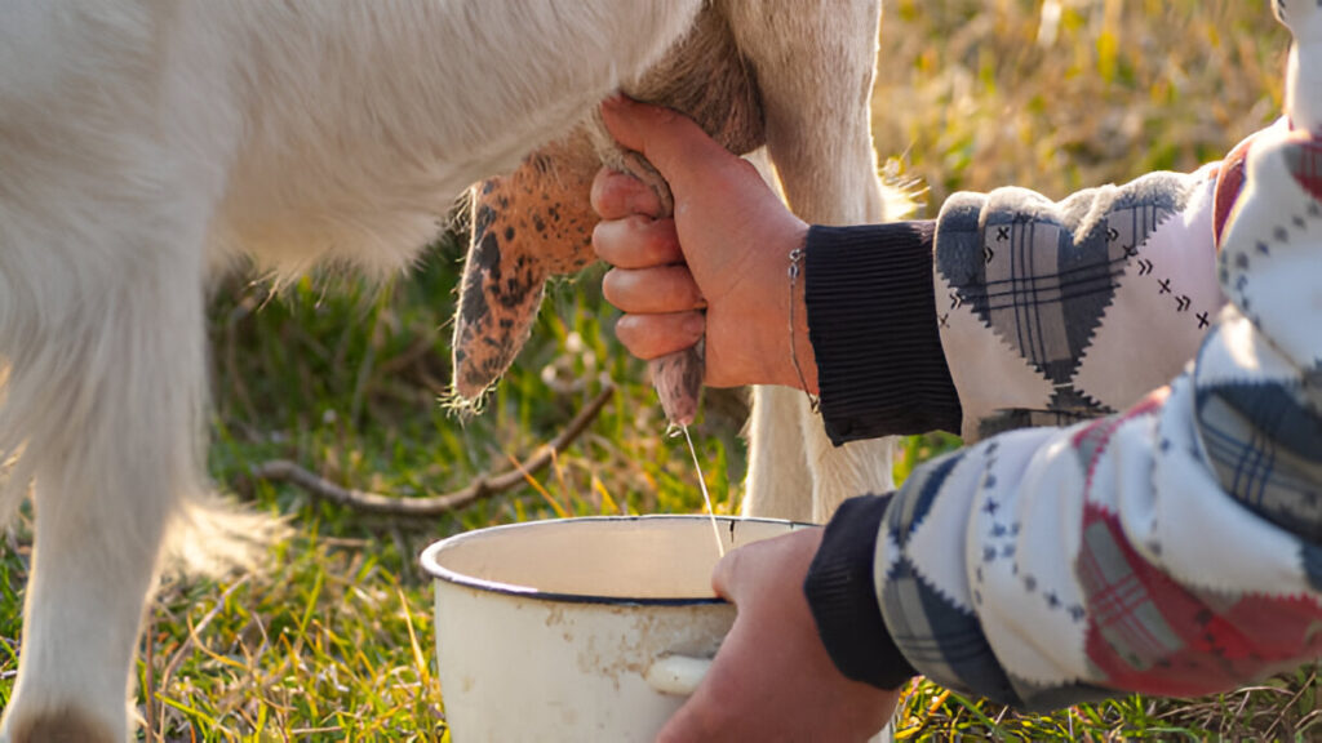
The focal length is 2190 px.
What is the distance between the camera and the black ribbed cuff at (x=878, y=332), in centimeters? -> Roughly 86.0cm
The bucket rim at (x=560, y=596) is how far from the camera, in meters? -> Roughly 0.722m
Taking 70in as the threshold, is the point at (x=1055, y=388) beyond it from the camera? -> No
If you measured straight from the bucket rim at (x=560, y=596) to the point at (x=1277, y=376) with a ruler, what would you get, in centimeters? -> Roughly 24.0cm
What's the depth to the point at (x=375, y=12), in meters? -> Roughly 0.779m
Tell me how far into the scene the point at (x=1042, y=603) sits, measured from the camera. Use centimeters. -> Roughly 65.7cm
